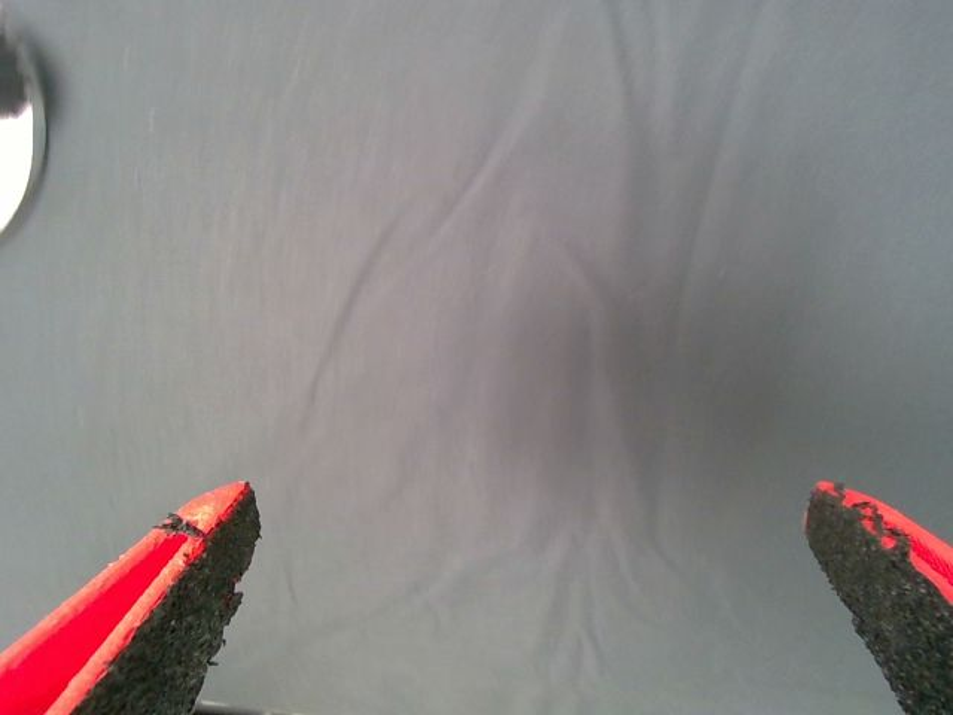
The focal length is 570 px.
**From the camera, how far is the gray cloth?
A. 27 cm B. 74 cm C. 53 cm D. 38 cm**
A

